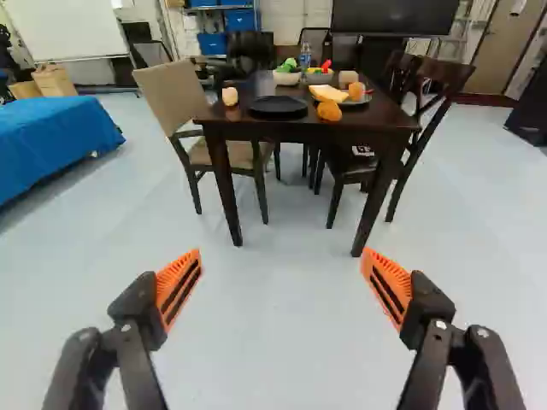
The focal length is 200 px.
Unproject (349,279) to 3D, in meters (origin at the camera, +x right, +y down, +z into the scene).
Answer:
(0.342, 0.341, 1.037)

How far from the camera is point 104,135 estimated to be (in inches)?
78.14

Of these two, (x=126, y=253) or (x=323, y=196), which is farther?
(x=323, y=196)

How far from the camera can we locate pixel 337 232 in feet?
4.153

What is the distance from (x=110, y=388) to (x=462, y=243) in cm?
184.2

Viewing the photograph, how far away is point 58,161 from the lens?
1.680m

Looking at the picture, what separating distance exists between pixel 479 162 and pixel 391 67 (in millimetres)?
1445

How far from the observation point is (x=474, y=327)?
0.339ft

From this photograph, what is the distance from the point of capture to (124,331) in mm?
100

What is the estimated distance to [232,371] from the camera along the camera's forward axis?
0.768 meters

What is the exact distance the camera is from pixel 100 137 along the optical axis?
1954 mm

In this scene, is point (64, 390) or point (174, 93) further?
point (174, 93)

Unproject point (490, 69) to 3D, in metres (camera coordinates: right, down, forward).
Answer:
(4.116, -2.841, 3.853)

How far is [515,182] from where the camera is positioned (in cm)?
169.3

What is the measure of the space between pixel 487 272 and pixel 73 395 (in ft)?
5.038

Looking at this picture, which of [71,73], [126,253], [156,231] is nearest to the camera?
[126,253]

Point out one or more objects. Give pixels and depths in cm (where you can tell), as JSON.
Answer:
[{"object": "filled plate", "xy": [349, 101], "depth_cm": 87.3}, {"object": "floor", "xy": [276, 333], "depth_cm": 86.4}, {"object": "dark table", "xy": [299, 133], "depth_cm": 71.1}, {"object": "empty black plate", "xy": [278, 107]}]

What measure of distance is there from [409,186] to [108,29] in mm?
5501
